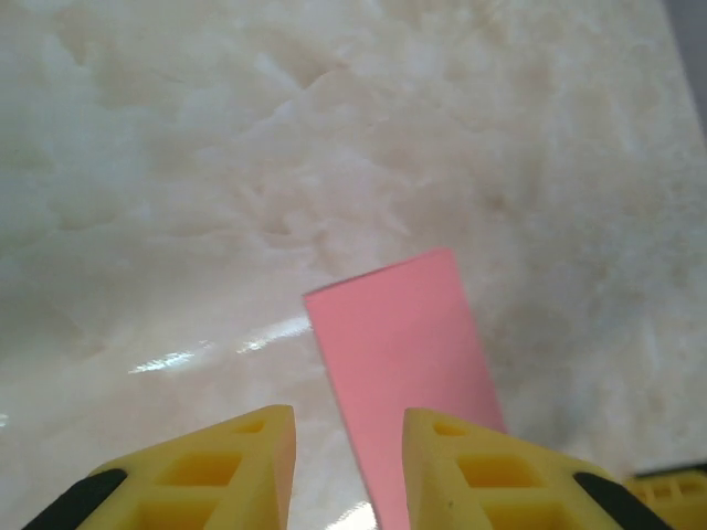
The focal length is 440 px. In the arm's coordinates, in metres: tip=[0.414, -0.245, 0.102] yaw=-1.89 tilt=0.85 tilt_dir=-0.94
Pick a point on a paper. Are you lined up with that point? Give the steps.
Paper: at (403, 354)
Where the gripper would land if lowered straight down: (220, 396)
Error right in the image ≈ 0.090 m
Error up in the image ≈ 0.017 m
Image right, in the arm's axes = (cos(yaw), sin(yaw)) = (cos(-1.89), sin(-1.89)) = (-0.314, -0.949)
Image up, in the arm's axes = (-sin(yaw), cos(yaw)) = (0.949, -0.314)
Move = error right · image right + error up · image up = 0.090 · (-0.314, -0.949) + 0.017 · (0.949, -0.314) = (-0.012, -0.091) m
Goal = tip + move = (0.414, -0.245) + (-0.012, -0.091) = (0.402, -0.336) m
Distance to move = √((-0.012)² + (-0.091)²) = 0.092 m
Lined up (within 0.02 m)? 0.092 ≥ 0.02, so no
